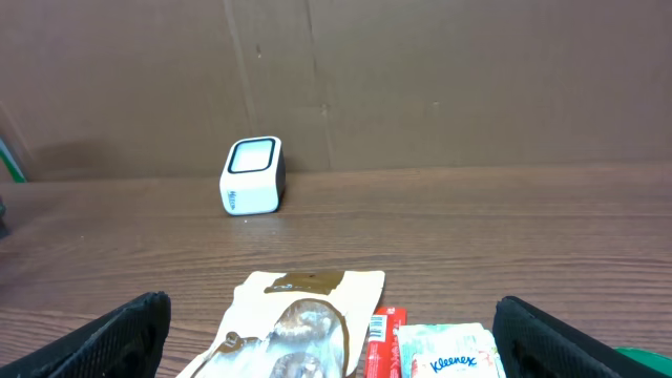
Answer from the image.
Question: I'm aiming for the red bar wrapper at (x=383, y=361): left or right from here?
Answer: right

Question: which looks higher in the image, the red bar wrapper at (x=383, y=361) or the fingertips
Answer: the fingertips

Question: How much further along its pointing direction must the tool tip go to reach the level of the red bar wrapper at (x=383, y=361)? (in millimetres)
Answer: 116 millimetres

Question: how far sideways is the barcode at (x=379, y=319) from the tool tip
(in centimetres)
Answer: 4.1 centimetres right

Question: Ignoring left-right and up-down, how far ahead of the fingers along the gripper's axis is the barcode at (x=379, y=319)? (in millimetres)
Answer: 160 millimetres

